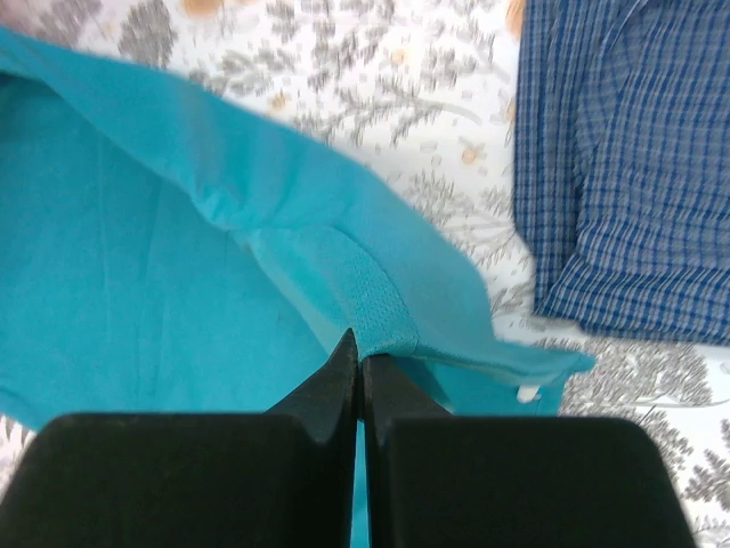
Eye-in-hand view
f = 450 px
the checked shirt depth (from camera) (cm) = 25.2
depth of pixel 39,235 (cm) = 40.1
